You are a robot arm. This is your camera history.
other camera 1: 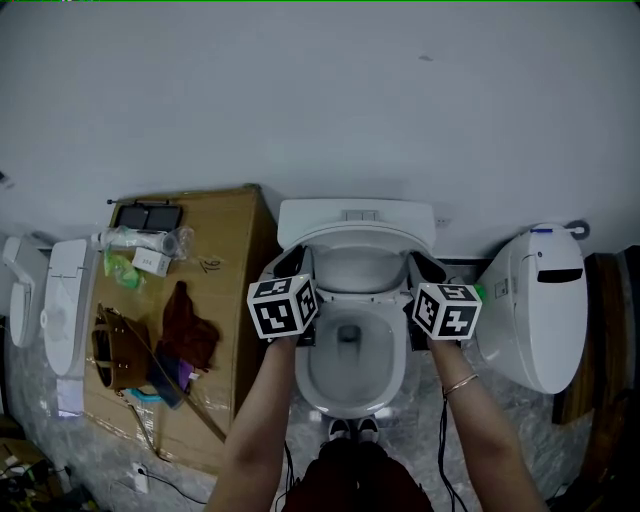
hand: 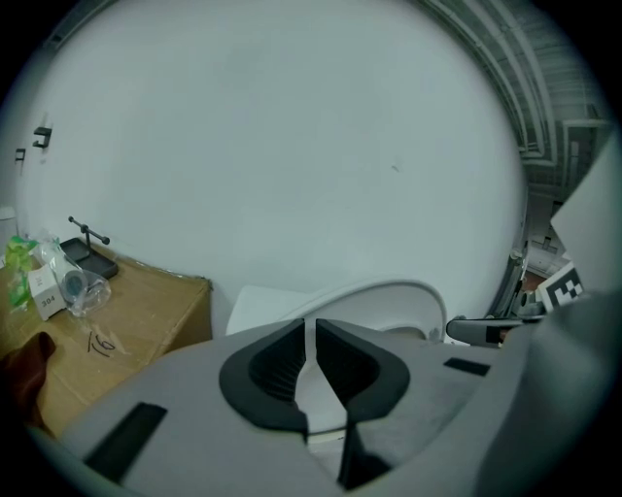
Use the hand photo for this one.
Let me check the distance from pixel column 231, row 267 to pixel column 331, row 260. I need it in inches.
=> About 9.3 inches.
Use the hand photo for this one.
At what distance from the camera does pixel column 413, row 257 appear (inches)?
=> About 16.4 inches.
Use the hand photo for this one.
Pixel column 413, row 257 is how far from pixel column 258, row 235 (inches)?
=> About 18.2 inches.
